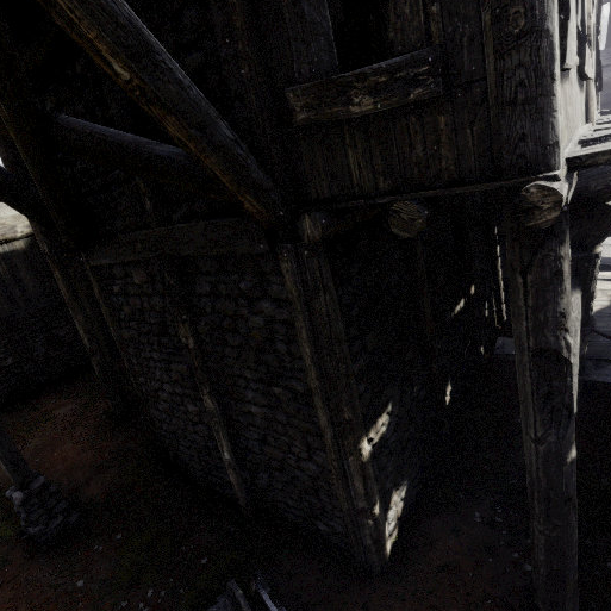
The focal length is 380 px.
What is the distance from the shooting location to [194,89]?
123 inches

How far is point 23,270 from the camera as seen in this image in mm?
12790

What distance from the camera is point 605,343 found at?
5.56 m

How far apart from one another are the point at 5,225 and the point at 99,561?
10.9m

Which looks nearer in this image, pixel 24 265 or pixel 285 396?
pixel 285 396

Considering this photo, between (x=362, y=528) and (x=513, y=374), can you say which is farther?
(x=513, y=374)

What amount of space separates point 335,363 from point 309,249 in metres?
1.36

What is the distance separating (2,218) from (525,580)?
1601 cm

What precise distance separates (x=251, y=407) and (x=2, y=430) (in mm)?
4654

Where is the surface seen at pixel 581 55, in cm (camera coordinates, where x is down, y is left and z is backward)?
(-296, -328, -456)

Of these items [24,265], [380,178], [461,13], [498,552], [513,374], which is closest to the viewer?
[461,13]

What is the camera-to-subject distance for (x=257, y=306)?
4.74 meters

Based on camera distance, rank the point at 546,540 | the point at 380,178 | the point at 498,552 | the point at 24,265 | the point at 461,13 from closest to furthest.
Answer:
the point at 461,13, the point at 380,178, the point at 546,540, the point at 498,552, the point at 24,265

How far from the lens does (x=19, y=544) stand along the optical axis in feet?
24.0

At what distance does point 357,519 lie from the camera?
5.15 meters

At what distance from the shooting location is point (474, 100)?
2832 millimetres

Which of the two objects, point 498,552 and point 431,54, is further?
point 498,552

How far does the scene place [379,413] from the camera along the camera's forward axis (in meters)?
5.26

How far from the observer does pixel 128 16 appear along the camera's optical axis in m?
2.72

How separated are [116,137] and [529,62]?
3764mm

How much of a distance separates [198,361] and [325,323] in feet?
8.71

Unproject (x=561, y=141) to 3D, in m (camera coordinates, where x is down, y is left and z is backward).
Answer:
(-1.17, -1.83, -2.72)

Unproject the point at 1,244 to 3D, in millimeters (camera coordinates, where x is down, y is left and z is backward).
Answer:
(-1904, 9649, -12368)
